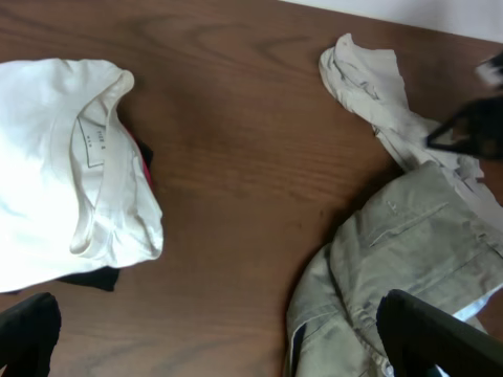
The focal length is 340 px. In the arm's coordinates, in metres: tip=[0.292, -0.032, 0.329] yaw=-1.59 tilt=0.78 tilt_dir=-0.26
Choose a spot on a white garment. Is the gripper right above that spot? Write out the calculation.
White garment: at (48, 208)
Going straight down, the gripper lands at: (154, 296)
Offset right in the image ≈ -0.100 m
Offset up in the image ≈ 0.073 m
Image right, in the arm's axes = (cos(yaw), sin(yaw)) = (cos(-1.59), sin(-1.59)) = (-0.019, -1.000)
Image up, in the arm's axes = (-sin(yaw), cos(yaw)) = (1.000, -0.019)
Move = offset right × image right + offset up × image up = -0.100 × (-0.019, -1.000) + 0.073 × (1.000, -0.019) = (0.075, 0.099) m
New position = tip + move = (0.292, -0.032) + (0.075, 0.099) = (0.367, 0.067) m
Length of the move = √(0.075² + 0.099²) = 0.124 m
Lined up (within 0.02 m)? 0.124 ≥ 0.02, so no
